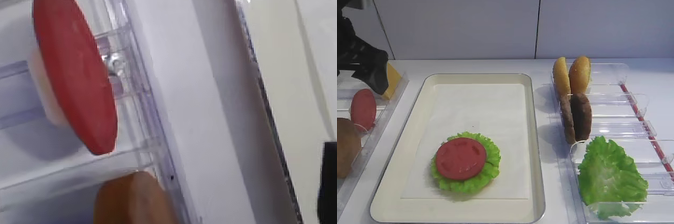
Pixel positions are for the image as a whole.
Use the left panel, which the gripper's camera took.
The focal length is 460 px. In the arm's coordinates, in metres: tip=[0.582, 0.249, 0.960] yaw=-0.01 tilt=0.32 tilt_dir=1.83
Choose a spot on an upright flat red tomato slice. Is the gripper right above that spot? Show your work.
Upright flat red tomato slice: at (74, 80)
Going straight down, the gripper lands at: (175, 103)
Gap right in the picture ≈ -0.040 m
Gap up in the picture ≈ 0.020 m
Picture right, in the arm's axes = (cos(yaw), sin(yaw)) = (cos(-0.01), sin(-0.01)) = (1.000, -0.010)
Picture up, in the arm's axes = (-sin(yaw), cos(yaw)) = (0.010, 1.000)
Move = gap right · picture right + gap up · picture up = -0.040 · (1.000, -0.010) + 0.020 · (0.010, 1.000) = (-0.040, 0.020) m
New position = tip + move = (0.582, 0.249) + (-0.040, 0.020) = (0.542, 0.269) m
Distance to move = √((-0.040)² + 0.020²) = 0.045 m
Lined up (within 0.02 m)? 0.045 ≥ 0.02, so no
